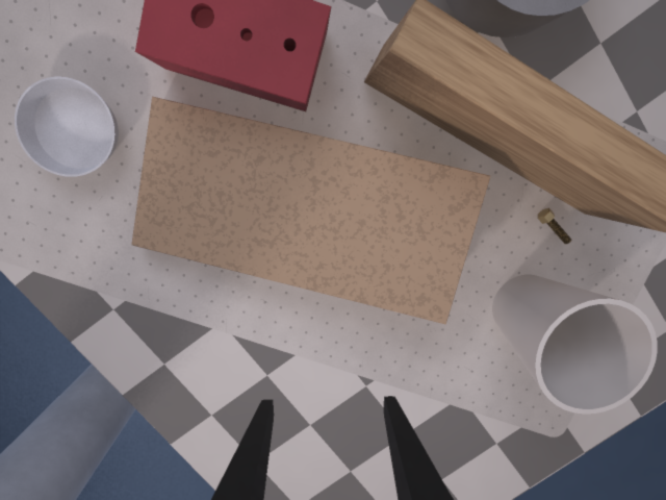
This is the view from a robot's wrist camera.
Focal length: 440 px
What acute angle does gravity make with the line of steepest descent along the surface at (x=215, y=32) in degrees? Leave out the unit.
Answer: 90
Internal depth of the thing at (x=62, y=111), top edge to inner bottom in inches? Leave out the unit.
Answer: 0.5
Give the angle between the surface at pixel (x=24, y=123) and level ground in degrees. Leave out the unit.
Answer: 76
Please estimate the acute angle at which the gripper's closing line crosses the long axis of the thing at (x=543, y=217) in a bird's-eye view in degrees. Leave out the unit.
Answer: 46
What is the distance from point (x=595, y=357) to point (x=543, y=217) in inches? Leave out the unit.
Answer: 3.8
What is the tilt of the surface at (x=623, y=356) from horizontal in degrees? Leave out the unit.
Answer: 83
